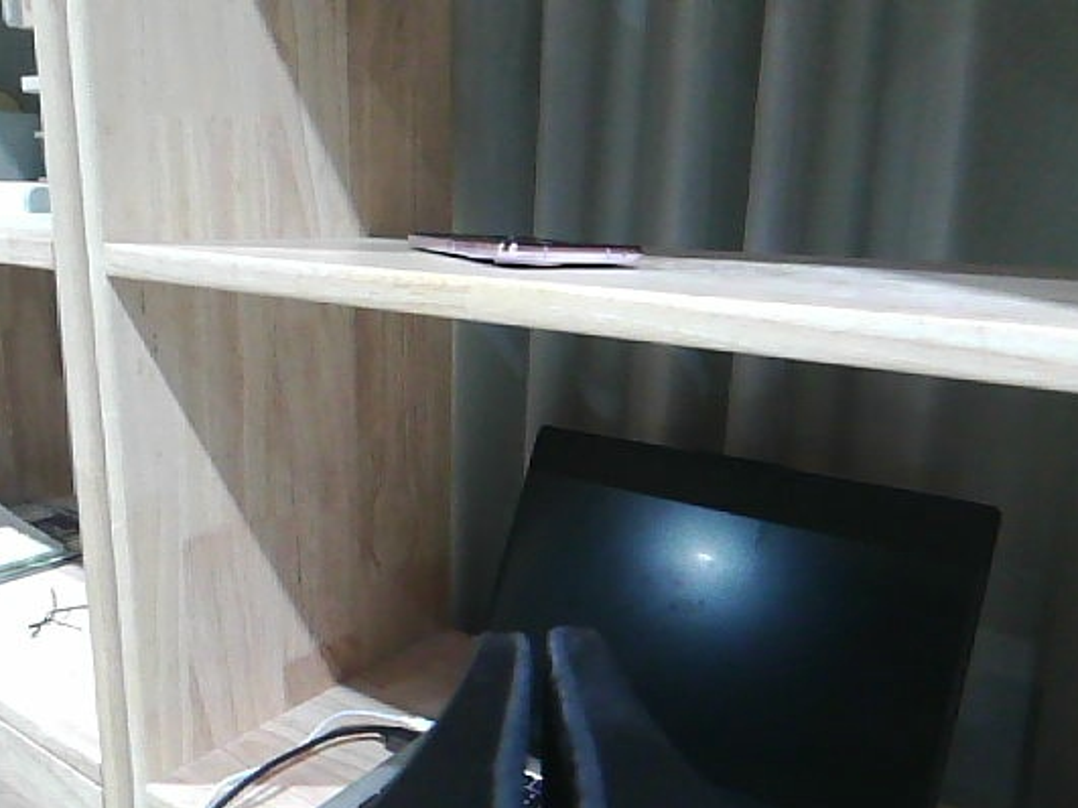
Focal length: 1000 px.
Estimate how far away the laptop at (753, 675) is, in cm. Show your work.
True span ≈ 30.5 cm
Endpoints: (490, 617), (956, 720)
Span in pixels = √((956 − 490)² + (720 − 617)²) = 477 px
Distance = focal length × true span / span in pixels = 1000 × 30.5 / 477 = 63.9 cm
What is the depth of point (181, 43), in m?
0.569
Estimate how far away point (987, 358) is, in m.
0.300
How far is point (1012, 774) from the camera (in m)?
0.646
